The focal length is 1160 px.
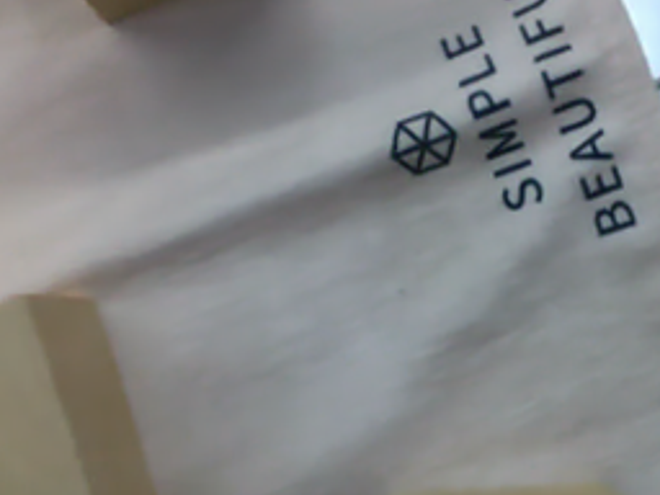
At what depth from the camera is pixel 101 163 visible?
1.052 feet

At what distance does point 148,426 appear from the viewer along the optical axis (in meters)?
0.32

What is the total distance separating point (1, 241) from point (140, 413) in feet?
0.19

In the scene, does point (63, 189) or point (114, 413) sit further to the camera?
point (63, 189)

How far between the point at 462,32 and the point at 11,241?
134mm

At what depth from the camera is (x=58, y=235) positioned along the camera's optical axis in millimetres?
320

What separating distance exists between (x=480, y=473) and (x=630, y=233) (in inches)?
3.02

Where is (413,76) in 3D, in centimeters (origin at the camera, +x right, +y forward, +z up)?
(2.3, 31.7, 4.7)

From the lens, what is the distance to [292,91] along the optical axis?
319mm

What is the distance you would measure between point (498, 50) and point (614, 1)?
34mm

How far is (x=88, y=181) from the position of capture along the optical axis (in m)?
0.32

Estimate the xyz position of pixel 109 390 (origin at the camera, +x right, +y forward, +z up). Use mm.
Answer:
(-56, 302, -37)

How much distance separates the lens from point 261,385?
1.036 ft

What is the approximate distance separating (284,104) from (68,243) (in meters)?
0.07

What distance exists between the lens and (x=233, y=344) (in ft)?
1.04

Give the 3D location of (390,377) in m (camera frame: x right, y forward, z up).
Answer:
(0.016, 0.314, -0.035)

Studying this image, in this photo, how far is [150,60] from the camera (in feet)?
1.06

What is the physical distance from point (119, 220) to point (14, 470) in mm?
84

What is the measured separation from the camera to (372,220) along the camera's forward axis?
1.038 feet
